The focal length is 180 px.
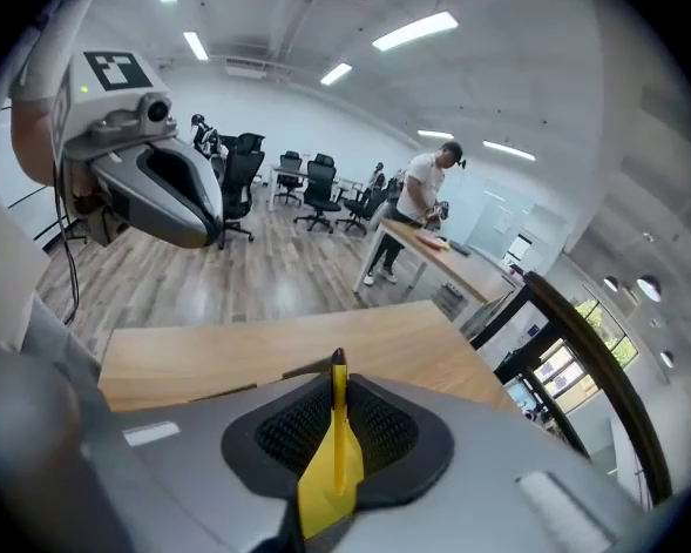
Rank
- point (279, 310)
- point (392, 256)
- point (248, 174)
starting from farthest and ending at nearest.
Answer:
1. point (392, 256)
2. point (248, 174)
3. point (279, 310)

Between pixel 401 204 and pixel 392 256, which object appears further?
pixel 392 256

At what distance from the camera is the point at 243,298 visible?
4.163 feet

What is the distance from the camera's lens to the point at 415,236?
1316 millimetres

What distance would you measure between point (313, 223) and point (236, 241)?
1264 mm

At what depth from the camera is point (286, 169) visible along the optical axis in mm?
2776

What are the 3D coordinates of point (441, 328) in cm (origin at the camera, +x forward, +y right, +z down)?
(48.3, 28.9, 15.3)

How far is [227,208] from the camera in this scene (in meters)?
1.533

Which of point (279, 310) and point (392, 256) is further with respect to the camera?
point (392, 256)

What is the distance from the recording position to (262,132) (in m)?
3.724

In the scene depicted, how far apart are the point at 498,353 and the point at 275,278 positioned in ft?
8.733

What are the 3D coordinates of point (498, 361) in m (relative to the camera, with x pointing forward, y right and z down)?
(1.540, 1.748, 0.945)

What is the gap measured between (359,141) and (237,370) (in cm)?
633.1

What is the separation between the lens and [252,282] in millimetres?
1447

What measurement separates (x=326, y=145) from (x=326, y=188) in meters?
3.100

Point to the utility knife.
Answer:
(325,484)

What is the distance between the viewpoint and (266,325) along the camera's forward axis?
31.1cm

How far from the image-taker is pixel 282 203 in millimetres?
3442
